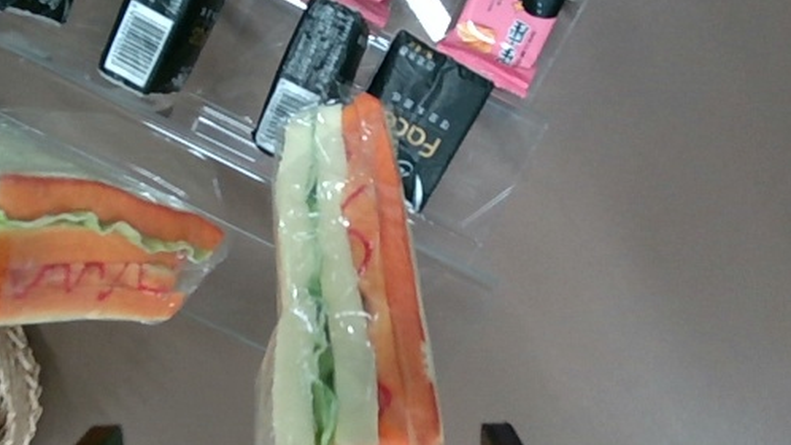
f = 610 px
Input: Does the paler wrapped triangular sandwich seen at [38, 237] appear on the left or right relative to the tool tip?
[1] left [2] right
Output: [1] left
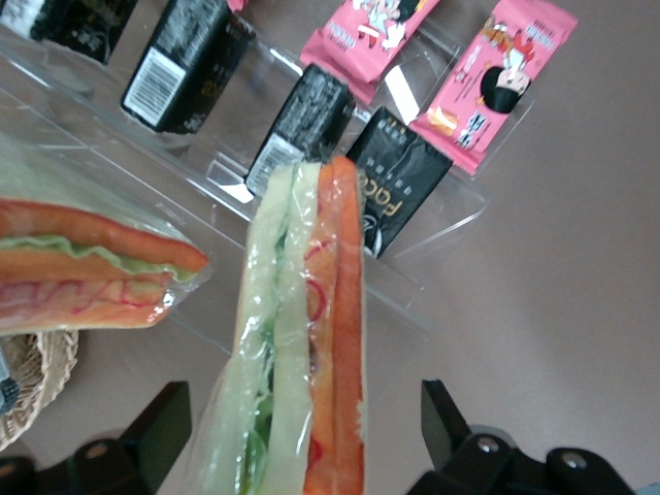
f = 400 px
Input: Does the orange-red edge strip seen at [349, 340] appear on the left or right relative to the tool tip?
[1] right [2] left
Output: [1] right
